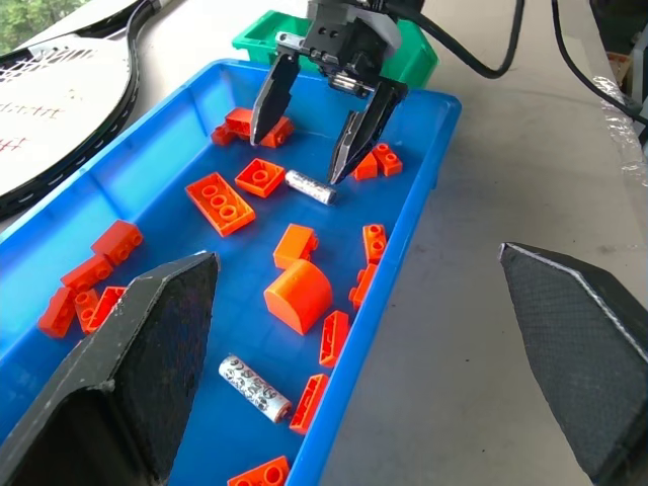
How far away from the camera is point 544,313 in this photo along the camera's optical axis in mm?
80

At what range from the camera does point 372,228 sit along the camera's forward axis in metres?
0.27

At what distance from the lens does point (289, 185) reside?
1.031ft

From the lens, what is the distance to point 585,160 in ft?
1.06

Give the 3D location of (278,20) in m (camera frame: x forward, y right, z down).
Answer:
(0.396, -0.045, -0.225)

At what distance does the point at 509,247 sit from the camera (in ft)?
0.32

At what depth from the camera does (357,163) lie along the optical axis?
0.892 ft

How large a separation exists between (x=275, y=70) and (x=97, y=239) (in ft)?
0.59

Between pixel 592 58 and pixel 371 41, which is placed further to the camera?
pixel 592 58

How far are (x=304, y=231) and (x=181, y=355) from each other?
0.20m

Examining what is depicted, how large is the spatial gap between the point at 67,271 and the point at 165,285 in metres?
0.25

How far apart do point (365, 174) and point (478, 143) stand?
0.360ft

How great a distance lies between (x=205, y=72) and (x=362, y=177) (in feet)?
0.53

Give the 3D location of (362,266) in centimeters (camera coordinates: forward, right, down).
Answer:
(26.6, 2.6, 1.5)

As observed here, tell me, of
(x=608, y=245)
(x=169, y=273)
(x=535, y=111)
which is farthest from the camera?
(x=535, y=111)

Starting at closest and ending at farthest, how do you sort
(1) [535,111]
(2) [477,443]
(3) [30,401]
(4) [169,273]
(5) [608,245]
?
(4) [169,273] → (2) [477,443] → (3) [30,401] → (5) [608,245] → (1) [535,111]

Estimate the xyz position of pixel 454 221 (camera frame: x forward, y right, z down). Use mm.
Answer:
(288, 94, -17)

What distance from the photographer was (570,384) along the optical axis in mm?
71

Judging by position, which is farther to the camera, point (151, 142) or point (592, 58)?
point (592, 58)

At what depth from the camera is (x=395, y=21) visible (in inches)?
10.00

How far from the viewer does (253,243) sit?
0.29 m

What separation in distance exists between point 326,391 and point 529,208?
0.711ft
